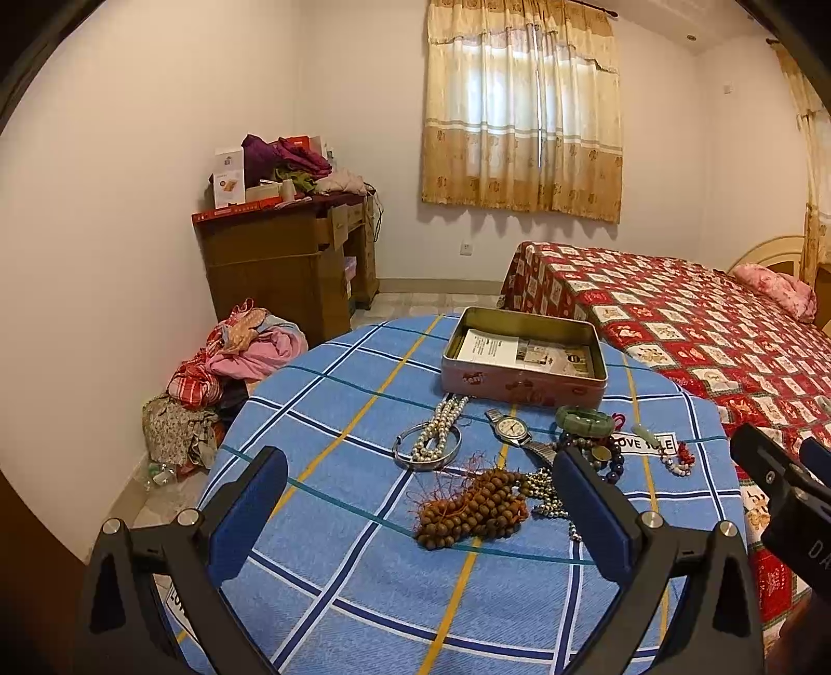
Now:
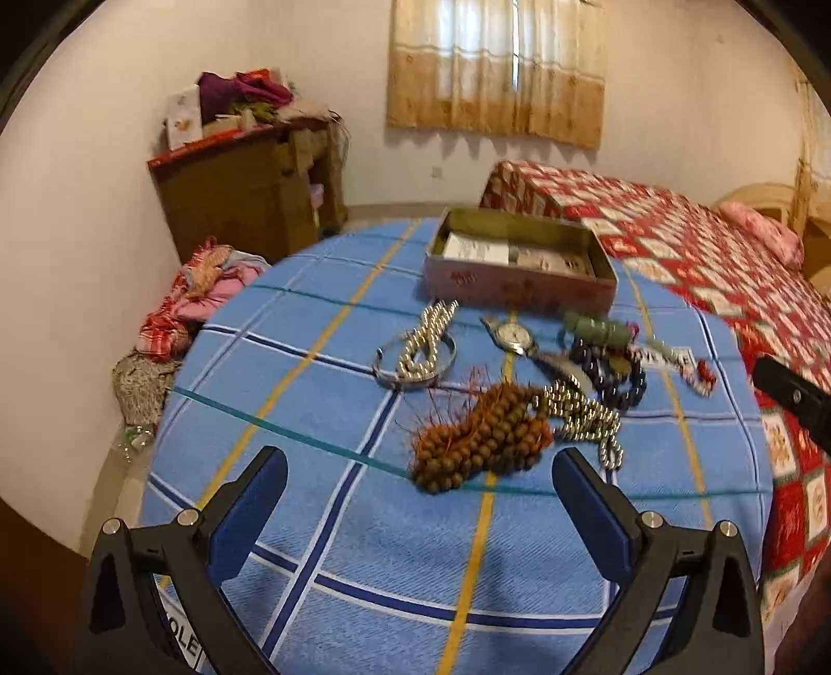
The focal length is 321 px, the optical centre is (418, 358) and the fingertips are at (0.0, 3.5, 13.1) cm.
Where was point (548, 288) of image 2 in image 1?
[545, 387]
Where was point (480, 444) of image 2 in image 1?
[469, 516]
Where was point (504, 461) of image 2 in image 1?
[487, 529]
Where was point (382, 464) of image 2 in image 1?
[393, 525]
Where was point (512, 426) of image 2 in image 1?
[496, 503]
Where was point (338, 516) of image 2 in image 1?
[356, 559]
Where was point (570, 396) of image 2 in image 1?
[551, 481]
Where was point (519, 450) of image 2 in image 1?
[499, 522]
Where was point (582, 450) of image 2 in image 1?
[556, 523]
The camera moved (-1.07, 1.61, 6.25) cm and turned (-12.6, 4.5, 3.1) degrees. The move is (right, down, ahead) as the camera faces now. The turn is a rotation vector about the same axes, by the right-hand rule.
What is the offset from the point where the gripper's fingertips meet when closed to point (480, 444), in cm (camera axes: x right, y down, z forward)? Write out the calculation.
In image 1: (469, 516)
Lens distortion: too large to triangulate
Depth by eye ~ 17.5 cm
Right of the camera ~ 3.5 cm
Down from the camera ~ 4.9 cm
From the fingertips = (right, down, depth) - fingertips = (3.5, 4.9, 17.5) - (0.0, 3.5, 13.1) = (3.5, 1.4, 4.4) cm
Between the fingers? no
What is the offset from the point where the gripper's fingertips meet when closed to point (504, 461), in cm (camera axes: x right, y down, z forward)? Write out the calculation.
In image 1: (487, 529)
Lens distortion: too large to triangulate
Depth by eye ~ 17.8 cm
Right of the camera ~ 5.0 cm
Down from the camera ~ 6.1 cm
From the fingertips = (right, down, depth) - fingertips = (5.0, 6.1, 17.8) - (0.0, 3.5, 13.1) = (5.0, 2.6, 4.7) cm
Between the fingers? no
